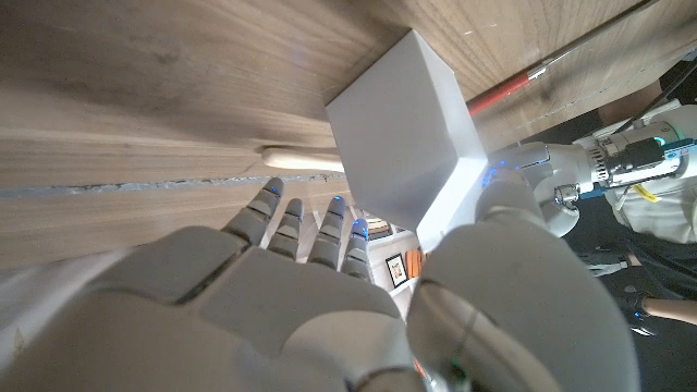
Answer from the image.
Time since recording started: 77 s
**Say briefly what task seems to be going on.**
Robot hands handling a box

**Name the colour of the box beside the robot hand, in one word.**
White

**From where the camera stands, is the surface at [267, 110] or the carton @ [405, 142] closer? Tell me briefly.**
Looks like the carton @ [405, 142].

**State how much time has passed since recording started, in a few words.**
77 seconds

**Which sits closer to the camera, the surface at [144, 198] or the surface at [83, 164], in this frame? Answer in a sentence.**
The surface at [83, 164] is closer.

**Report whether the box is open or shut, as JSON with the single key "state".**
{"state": "shut"}

